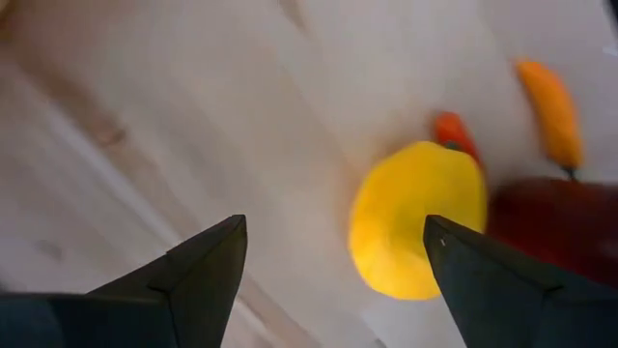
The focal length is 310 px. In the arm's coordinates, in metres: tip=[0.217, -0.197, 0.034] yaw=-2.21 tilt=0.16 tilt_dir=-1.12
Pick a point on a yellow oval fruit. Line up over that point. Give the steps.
Yellow oval fruit: at (415, 232)
Spot straight below the gripper: (324, 195)
Offset right in the picture ≈ 0.035 m
Offset up in the picture ≈ -0.009 m
Picture right, in the arm's axes = (cos(yaw), sin(yaw)) = (cos(-2.21), sin(-2.21)) = (-0.597, -0.803)
Picture up, in the arm's axes = (-sin(yaw), cos(yaw)) = (0.803, -0.597)
Move = offset right × picture right + offset up × picture up = 0.035 × (-0.597, -0.803) + (-0.009) × (0.803, -0.597) = (-0.028, -0.023) m
Target = tip + move = (0.217, -0.197) + (-0.028, -0.023) = (0.189, -0.220) m
Distance to move = √((-0.028)² + (-0.023)²) = 0.036 m
Already lined up (within 0.02 m)? 0.036 ≥ 0.02, so no
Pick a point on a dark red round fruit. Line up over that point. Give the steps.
Dark red round fruit: at (560, 227)
Spot straight below the gripper: (324, 195)
Offset right in the picture ≈ 0.090 m
Offset up in the picture ≈ -0.004 m
Picture right, in the arm's axes = (cos(yaw), sin(yaw)) = (cos(-2.21), sin(-2.21)) = (-0.597, -0.803)
Picture up, in the arm's axes = (-sin(yaw), cos(yaw)) = (0.803, -0.597)
Move = offset right × picture right + offset up × picture up = 0.090 × (-0.597, -0.803) + (-0.004) × (0.803, -0.597) = (-0.057, -0.070) m
Target = tip + move = (0.217, -0.197) + (-0.057, -0.070) = (0.160, -0.267) m
Distance to move = √((-0.057)² + (-0.070)²) = 0.090 m
Already lined up (within 0.02 m)? 0.090 ≥ 0.02, so no
